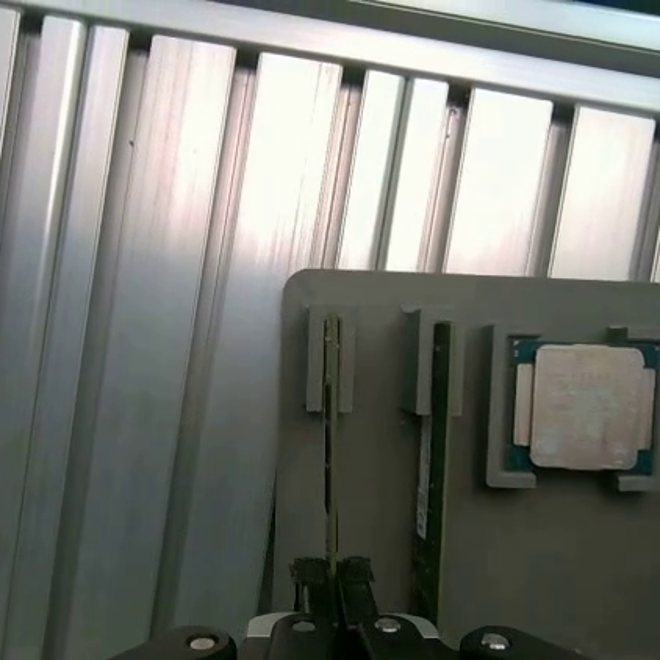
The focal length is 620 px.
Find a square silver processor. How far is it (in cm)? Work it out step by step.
Position in the image: (587, 394)
Edge pixels: (517, 405), (653, 409)
Size in pixels = √((653 - 517)² + (409 - 405)²) = 136 px
True size ≈ 4.8 cm
Depth = focal length × true size / size in pixels = 620 × 4.8 / 136 = 21.9 cm
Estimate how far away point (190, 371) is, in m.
0.232
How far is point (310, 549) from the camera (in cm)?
22.6
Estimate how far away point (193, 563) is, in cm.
23.4
